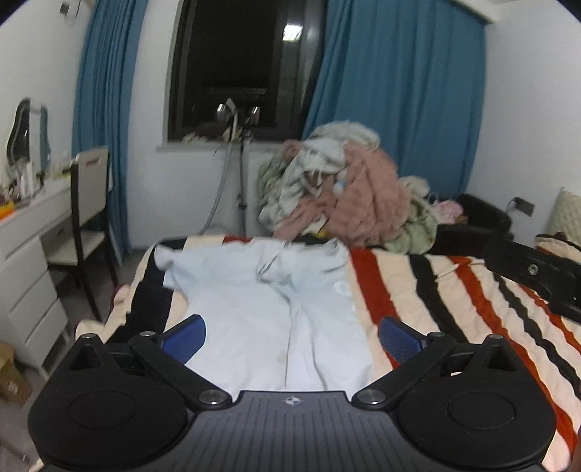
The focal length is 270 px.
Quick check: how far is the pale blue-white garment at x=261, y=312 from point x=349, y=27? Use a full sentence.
The segment joining the pale blue-white garment at x=261, y=312 and point x=349, y=27 has a length of 185 cm.
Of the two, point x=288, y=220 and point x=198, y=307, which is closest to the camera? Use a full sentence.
Point x=288, y=220 and point x=198, y=307 differ in depth, and the closer of them is point x=198, y=307.
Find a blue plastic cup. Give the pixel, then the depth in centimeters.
I don't see the blue plastic cup anywhere in the frame.
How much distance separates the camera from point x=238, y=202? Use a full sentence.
Along the camera's viewing axis, point x=238, y=202 is 172 cm out.
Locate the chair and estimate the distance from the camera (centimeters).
x=87, y=218, 108 cm
